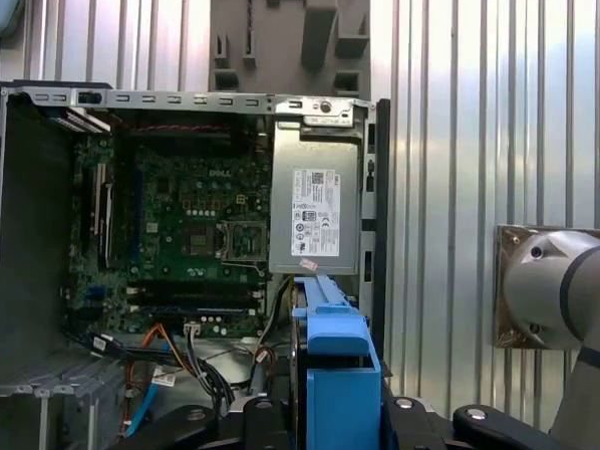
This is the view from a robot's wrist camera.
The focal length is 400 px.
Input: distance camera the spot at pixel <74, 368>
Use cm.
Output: Depth: 40.8 cm.
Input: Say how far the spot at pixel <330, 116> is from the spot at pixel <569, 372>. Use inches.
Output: Around 18.7 in.
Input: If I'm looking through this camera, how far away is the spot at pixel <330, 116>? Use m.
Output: About 0.346 m from the camera.
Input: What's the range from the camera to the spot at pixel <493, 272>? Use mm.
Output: 520 mm or so.
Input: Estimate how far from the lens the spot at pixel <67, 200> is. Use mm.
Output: Looks like 480 mm.
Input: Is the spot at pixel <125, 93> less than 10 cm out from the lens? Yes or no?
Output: No.
